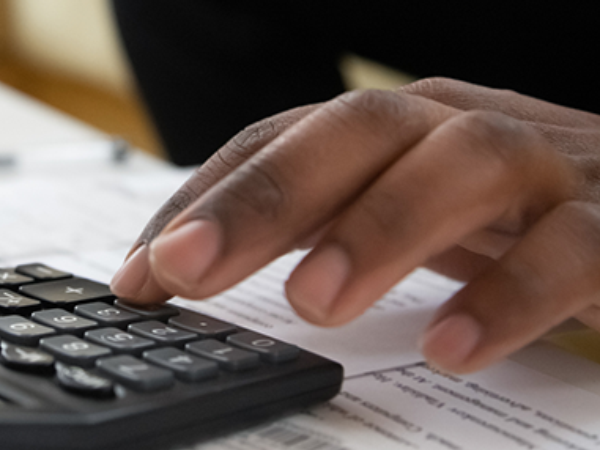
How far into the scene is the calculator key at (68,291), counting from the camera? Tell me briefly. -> The calculator key at (68,291) is at a depth of 41.1 cm.
